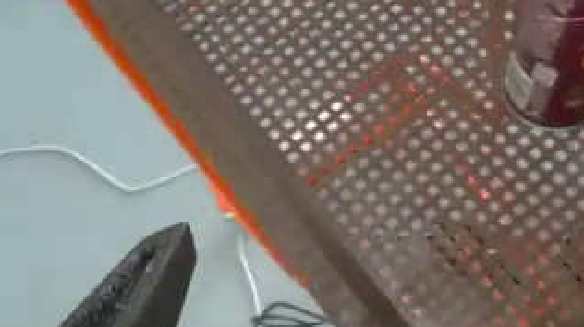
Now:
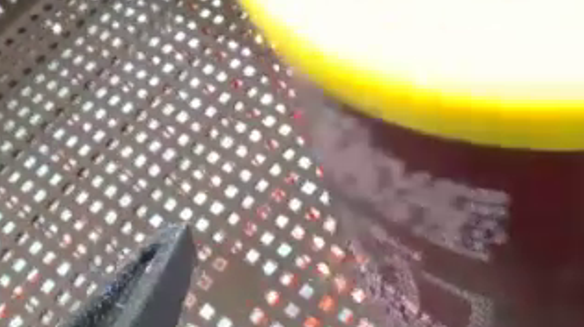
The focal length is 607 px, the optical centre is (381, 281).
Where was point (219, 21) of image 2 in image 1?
out of view
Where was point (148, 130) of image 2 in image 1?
out of view
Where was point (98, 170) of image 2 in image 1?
out of view
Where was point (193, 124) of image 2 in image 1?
out of view
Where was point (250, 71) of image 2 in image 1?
out of view
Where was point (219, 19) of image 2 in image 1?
out of view
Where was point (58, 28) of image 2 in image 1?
out of view
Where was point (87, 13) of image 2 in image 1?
out of view
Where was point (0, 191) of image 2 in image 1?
out of view
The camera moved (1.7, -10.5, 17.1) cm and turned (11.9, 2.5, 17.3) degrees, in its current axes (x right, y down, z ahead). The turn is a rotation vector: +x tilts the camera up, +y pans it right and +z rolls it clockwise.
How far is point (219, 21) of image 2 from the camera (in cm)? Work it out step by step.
Same point in image 1: out of view, so can't triangulate
Depth by eye ≈ 31.8 cm
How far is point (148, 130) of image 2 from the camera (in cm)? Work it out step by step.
Same point in image 1: out of view, so can't triangulate
Depth by eye ≈ 29.9 cm
